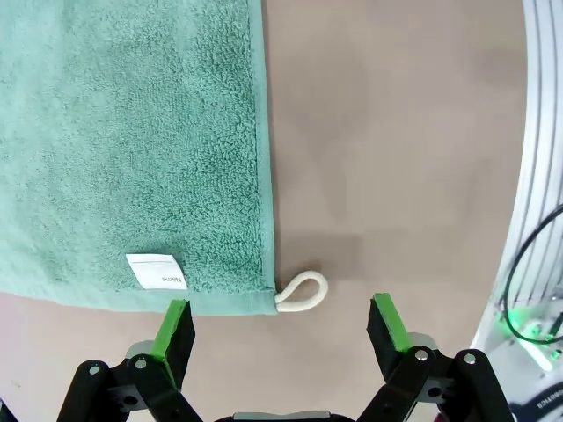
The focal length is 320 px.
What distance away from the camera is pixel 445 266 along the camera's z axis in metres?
0.18

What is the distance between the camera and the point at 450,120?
0.15 meters

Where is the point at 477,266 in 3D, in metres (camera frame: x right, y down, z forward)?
(0.126, 0.032, 0.176)

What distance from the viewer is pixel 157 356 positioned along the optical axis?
9.6 centimetres

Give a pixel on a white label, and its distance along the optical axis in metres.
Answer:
[157, 271], 0.185 metres

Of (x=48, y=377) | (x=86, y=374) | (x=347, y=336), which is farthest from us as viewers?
(x=48, y=377)

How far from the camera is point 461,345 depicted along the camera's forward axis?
0.656 ft

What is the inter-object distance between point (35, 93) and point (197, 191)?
0.13 meters

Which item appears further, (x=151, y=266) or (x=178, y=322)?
(x=151, y=266)

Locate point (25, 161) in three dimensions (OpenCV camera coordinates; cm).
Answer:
(-17.1, -3.7, 16.3)

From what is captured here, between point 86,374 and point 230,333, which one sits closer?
point 86,374

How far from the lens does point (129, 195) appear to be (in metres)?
0.17

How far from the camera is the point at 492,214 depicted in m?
0.16

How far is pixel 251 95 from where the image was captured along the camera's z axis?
14.8 centimetres

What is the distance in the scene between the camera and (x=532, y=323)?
343 mm

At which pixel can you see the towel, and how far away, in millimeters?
[132,132], 156 millimeters

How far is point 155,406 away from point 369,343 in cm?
16.0

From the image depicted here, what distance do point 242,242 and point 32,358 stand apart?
0.917ft

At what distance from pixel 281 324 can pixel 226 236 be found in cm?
6.8
